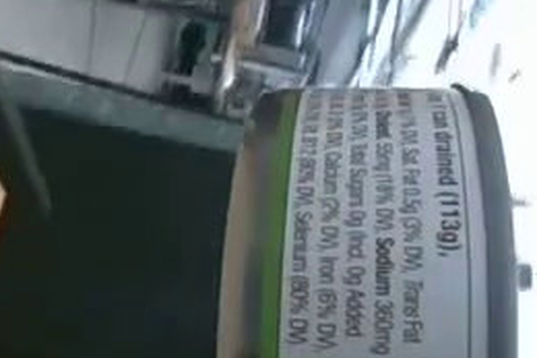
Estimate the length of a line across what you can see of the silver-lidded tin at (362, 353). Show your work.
Physical span: about 3.3 cm
Opposite edges: (219, 353), (515, 353)
Span in the image = 515 - 219 = 296 px
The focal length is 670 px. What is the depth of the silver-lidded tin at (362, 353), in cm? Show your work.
Depth = focal length * physical span / span in the image = 670 * 3.3 / 296 = 7.5 cm
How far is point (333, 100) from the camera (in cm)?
9.1
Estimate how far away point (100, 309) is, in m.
1.27
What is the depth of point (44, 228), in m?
1.29
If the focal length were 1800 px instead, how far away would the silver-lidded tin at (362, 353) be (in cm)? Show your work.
Depth = focal length * physical span / span in the image = 1800 * 3.3 / 296 = 20.1 cm
